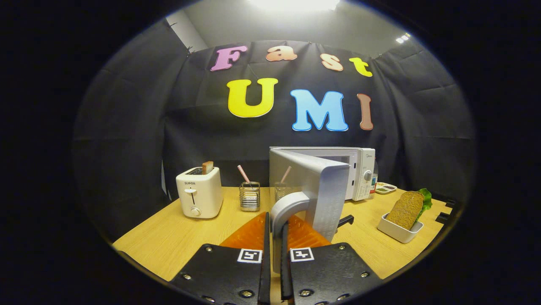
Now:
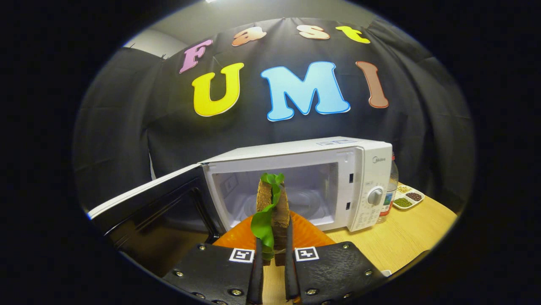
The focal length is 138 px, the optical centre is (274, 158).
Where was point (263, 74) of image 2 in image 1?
[292, 93]
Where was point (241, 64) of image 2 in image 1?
[276, 80]
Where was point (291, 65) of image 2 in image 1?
[313, 90]
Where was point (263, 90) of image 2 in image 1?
[291, 105]
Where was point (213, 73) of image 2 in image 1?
[249, 81]
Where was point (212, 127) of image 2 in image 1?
[241, 126]
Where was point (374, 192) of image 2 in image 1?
[367, 173]
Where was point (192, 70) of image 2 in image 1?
[225, 71]
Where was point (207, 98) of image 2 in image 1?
[242, 101]
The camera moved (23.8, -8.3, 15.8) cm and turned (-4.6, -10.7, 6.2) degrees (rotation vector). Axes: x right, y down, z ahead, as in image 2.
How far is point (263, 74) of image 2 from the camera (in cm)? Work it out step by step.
In image 1: (292, 93)
Lens distortion: too large to triangulate
Depth by eye ≈ 51.9 cm
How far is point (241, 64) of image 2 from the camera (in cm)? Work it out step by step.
In image 1: (276, 80)
Lens distortion: too large to triangulate
Depth by eye ≈ 52.5 cm
